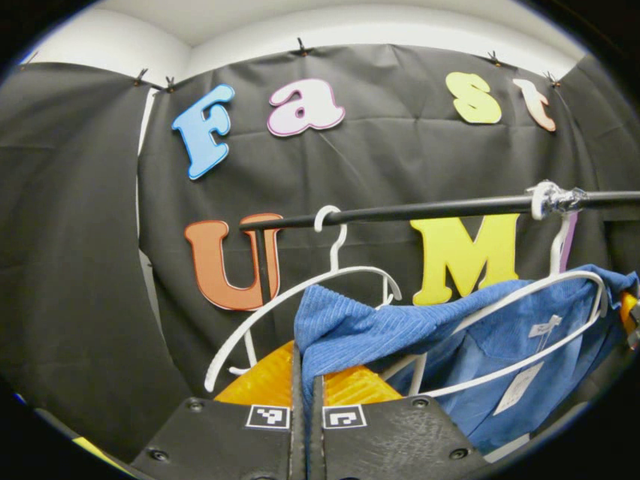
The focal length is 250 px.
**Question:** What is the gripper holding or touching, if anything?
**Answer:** Blue corduroy fabric

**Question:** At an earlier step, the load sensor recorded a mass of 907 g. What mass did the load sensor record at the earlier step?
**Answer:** 907 g

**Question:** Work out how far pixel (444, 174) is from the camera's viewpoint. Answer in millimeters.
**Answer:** 517

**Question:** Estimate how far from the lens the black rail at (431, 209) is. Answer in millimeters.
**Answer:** 202

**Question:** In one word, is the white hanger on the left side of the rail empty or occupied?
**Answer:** Empty

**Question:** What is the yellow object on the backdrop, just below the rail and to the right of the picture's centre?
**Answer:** A letter M

